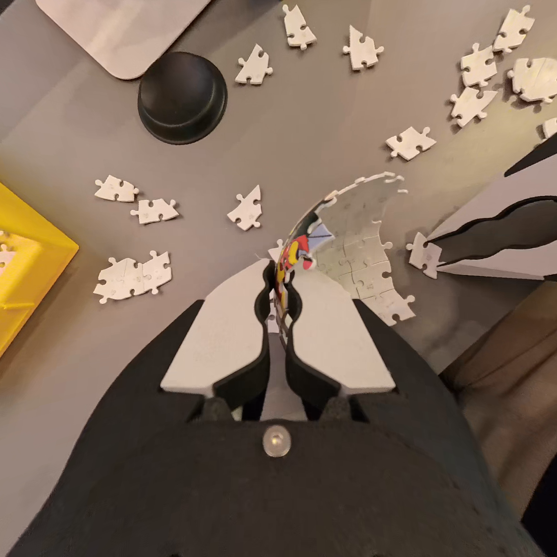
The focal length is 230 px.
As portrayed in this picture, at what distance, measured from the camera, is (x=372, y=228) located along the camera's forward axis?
7.02 inches

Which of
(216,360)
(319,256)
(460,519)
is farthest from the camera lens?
(319,256)

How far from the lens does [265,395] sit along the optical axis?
21.4 centimetres

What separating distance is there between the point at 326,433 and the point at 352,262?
157 mm

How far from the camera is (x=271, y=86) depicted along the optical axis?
22.6cm

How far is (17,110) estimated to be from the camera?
0.813ft

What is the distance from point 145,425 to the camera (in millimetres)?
55

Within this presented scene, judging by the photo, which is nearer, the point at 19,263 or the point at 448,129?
the point at 19,263

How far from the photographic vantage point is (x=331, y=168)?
8.58 inches

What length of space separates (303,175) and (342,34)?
0.14m

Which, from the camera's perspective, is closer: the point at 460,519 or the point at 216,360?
the point at 460,519

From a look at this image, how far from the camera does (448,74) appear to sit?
0.21 meters

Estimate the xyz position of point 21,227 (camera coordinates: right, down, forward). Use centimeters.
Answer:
(-19.6, -3.9, 17.8)

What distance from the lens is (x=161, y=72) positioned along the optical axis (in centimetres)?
22.1

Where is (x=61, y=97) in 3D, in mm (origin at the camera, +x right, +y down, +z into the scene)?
(-226, -190, 244)

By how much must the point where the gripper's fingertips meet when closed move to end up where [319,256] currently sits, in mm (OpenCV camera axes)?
(31, -7, 38)

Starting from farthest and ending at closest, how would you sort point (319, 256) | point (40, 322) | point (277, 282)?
1. point (40, 322)
2. point (319, 256)
3. point (277, 282)

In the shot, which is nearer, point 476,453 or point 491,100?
point 476,453

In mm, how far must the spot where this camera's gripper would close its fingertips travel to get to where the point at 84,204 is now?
228

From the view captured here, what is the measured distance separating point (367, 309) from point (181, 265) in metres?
0.19

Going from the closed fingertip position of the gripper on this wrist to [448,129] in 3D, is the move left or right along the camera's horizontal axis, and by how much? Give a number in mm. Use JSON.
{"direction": "right", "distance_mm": 153}

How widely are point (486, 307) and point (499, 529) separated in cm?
21.3

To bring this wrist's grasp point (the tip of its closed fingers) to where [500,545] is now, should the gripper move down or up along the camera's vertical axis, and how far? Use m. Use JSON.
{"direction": "down", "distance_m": 0.053}

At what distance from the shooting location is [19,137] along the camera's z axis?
0.808 feet

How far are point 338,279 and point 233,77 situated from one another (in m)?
0.22

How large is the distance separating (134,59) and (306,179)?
8.43 inches

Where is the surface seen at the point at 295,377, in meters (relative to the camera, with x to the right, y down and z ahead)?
(0.005, 0.030, 0.071)
